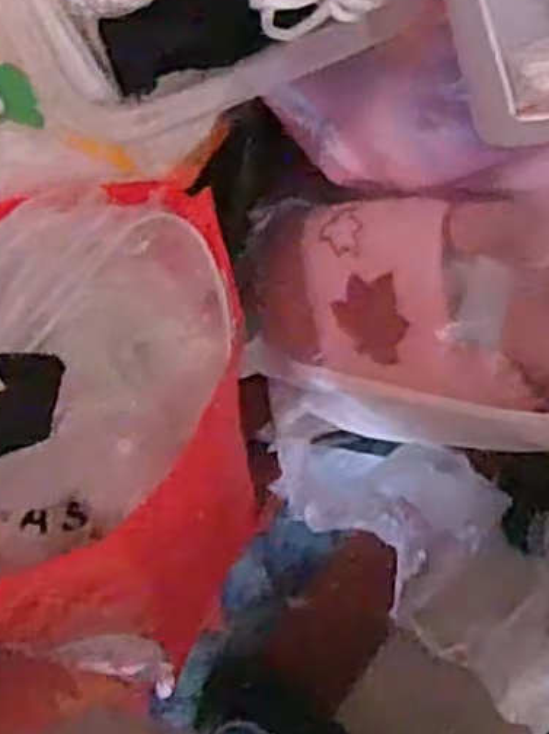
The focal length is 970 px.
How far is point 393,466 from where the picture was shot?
601 mm

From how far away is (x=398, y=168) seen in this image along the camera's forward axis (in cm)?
50.9

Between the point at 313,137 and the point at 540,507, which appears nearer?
the point at 313,137

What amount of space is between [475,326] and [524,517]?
18.3 cm

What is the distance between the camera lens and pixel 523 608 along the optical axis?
634 mm

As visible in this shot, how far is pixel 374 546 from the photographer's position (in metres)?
0.648

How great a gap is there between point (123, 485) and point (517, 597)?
0.296 meters

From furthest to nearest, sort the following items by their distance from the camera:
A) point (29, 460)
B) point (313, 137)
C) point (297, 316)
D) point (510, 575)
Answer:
point (510, 575)
point (297, 316)
point (313, 137)
point (29, 460)

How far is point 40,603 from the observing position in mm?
451

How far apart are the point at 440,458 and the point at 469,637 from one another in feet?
0.378

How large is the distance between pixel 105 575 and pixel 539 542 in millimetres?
296

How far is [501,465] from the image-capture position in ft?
2.079

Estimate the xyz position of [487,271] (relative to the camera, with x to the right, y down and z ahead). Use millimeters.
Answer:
(110, -49, 490)

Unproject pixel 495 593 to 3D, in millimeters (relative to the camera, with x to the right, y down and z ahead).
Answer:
(144, 145, 641)

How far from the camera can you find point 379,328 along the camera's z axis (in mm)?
549

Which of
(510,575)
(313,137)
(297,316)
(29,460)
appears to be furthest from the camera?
(510,575)

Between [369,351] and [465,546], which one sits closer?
[369,351]

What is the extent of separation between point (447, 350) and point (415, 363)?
27 mm

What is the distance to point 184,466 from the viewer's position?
19.16 inches

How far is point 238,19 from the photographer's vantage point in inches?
16.68

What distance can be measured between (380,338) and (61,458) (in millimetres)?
191

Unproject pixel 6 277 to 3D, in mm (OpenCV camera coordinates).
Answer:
(-122, -42, 454)
